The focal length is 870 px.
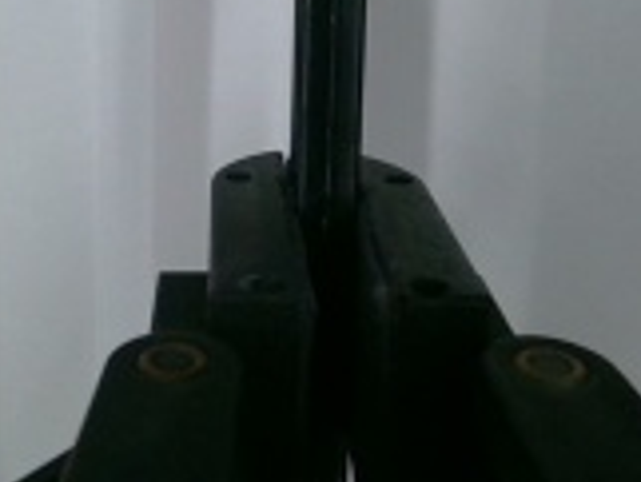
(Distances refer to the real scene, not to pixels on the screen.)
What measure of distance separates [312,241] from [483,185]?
0.07 metres

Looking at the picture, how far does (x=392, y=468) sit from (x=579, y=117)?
0.311 ft

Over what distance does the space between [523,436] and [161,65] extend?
0.09 m

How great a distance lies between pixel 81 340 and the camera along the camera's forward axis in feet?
0.52

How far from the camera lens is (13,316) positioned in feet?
0.50

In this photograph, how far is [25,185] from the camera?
0.468 ft

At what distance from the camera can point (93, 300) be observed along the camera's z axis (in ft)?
0.51

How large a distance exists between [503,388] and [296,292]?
1.8 cm

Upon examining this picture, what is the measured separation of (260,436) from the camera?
7.6 centimetres

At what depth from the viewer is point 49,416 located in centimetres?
16.1

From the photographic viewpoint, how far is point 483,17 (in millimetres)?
145

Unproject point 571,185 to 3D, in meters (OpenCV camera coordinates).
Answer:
(0.043, -0.010, 0.157)

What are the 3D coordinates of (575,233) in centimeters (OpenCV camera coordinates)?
(4.4, -0.2, 15.9)

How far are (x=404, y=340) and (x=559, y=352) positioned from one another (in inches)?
0.49

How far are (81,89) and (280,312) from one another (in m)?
0.08

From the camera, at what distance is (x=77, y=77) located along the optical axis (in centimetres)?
13.5

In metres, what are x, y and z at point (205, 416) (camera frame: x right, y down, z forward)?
(-0.009, 0.013, 0.064)

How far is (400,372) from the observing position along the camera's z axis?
0.07m
